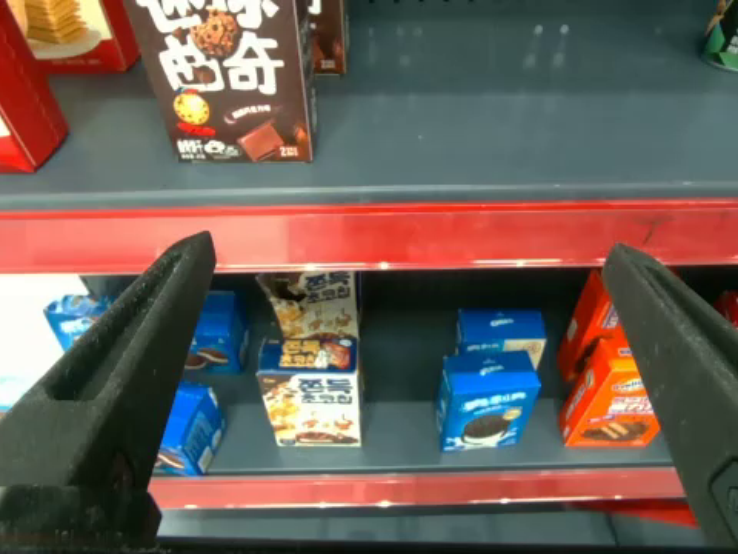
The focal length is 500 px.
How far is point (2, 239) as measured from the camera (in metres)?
0.313

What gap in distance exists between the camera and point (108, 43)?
41.9cm

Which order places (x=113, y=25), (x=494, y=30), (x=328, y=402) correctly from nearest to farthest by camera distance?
(x=113, y=25), (x=494, y=30), (x=328, y=402)

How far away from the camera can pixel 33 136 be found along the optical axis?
32.4 centimetres

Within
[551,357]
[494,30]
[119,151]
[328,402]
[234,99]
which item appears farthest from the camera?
[551,357]

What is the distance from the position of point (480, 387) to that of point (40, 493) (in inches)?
20.20

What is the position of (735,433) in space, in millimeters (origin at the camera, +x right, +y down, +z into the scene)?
(59, 25, 83)

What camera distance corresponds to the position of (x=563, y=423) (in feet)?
2.082

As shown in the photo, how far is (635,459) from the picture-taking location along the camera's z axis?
0.628 m

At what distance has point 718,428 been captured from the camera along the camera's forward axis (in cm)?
8.7

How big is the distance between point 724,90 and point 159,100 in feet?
1.344

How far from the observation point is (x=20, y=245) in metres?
0.315

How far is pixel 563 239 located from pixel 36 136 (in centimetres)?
33.5

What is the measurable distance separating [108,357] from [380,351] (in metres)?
0.649

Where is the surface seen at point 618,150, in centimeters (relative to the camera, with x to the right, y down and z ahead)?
(16.1, -8.3, 33.8)

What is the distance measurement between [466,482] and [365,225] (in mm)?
444

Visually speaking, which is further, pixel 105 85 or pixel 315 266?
pixel 105 85

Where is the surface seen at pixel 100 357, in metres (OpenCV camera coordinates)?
(-0.047, 0.014, 0.089)

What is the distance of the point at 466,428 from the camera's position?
0.594 meters

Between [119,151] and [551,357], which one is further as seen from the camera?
[551,357]

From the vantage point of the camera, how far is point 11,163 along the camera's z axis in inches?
12.72

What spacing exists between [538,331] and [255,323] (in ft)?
1.321

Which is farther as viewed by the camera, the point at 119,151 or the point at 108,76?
the point at 108,76
